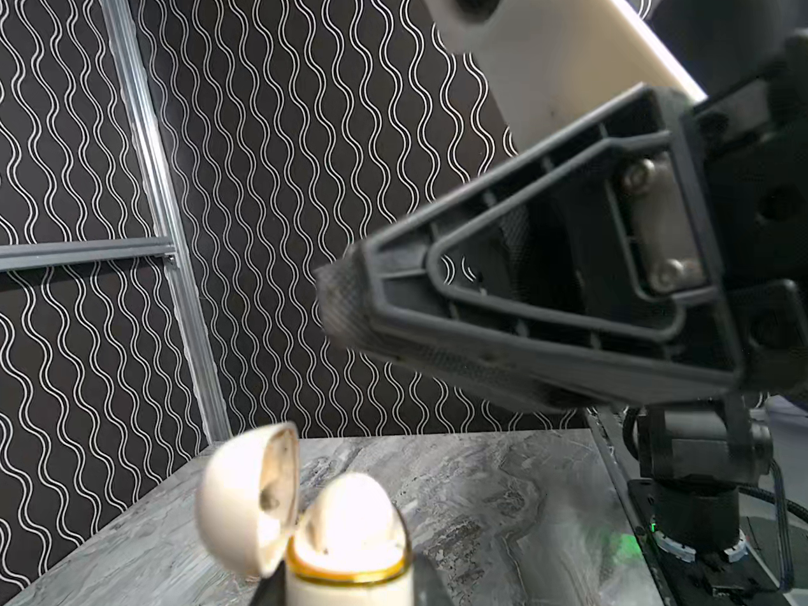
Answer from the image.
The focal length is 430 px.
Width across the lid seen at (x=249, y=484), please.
1.9 cm
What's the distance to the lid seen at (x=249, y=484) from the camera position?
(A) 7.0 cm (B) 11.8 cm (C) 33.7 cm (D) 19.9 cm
A
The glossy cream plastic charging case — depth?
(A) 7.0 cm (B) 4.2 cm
A
